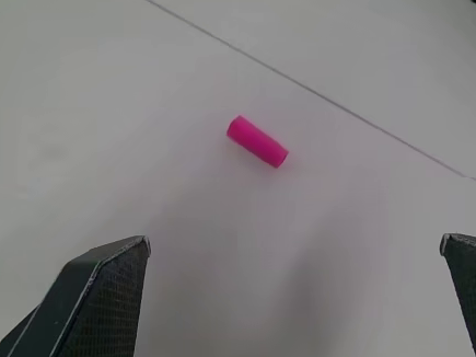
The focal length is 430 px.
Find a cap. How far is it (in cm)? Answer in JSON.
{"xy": [257, 141], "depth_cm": 21.1}
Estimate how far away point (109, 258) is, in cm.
7.8
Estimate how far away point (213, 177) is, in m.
0.218
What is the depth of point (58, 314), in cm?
6.4
